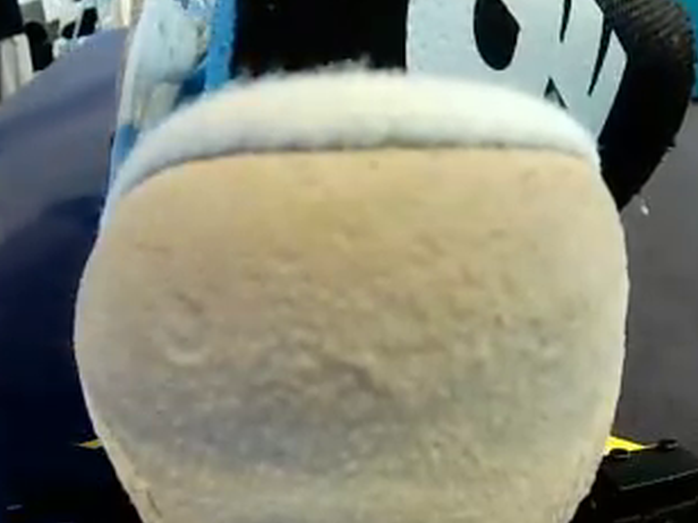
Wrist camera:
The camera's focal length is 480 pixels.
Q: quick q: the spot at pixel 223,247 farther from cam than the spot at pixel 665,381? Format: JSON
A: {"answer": false}
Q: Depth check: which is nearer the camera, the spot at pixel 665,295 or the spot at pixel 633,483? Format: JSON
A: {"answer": "spot at pixel 633,483"}
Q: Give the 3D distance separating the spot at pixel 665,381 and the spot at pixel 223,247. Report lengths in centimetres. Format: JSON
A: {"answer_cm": 16.5}
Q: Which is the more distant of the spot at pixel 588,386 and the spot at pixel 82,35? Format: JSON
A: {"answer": "spot at pixel 82,35"}
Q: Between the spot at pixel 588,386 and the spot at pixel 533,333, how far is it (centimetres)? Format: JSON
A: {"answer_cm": 1.3}
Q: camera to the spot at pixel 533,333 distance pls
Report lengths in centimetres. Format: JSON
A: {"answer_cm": 4.6}
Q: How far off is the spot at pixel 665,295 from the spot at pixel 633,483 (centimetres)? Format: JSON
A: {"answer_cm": 14.6}
